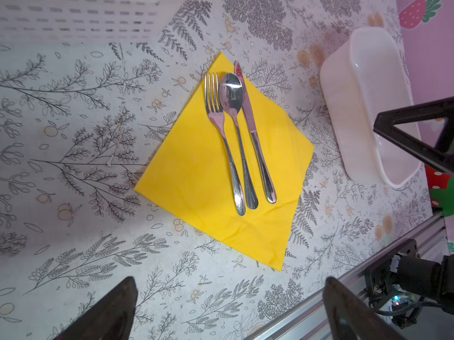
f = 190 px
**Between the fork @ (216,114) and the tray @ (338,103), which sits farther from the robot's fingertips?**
The tray.

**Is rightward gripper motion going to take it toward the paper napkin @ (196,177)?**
No.

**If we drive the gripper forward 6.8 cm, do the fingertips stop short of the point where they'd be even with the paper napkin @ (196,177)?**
Yes.

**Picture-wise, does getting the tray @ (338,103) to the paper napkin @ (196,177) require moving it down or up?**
Down.

